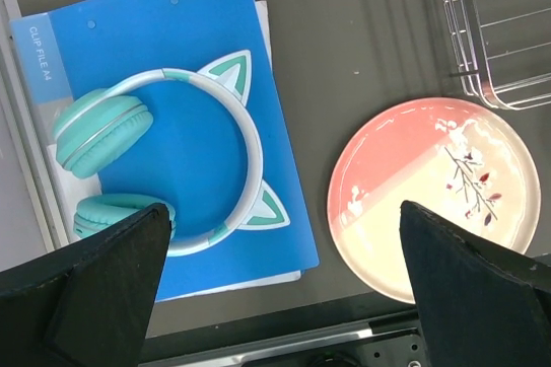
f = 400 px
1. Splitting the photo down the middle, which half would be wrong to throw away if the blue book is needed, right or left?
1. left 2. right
1.
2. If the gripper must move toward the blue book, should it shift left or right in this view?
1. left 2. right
1.
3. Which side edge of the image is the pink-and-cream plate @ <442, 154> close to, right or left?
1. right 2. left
1.
